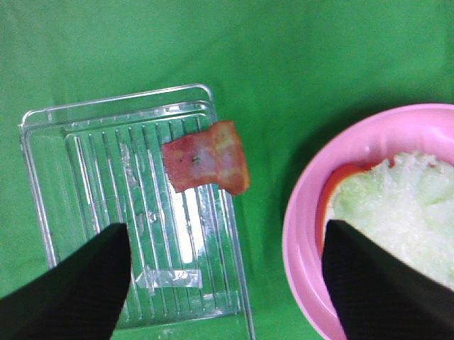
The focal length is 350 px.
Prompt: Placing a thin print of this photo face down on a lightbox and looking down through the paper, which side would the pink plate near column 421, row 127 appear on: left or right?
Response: left

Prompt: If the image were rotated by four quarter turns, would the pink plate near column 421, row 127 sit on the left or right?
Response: right

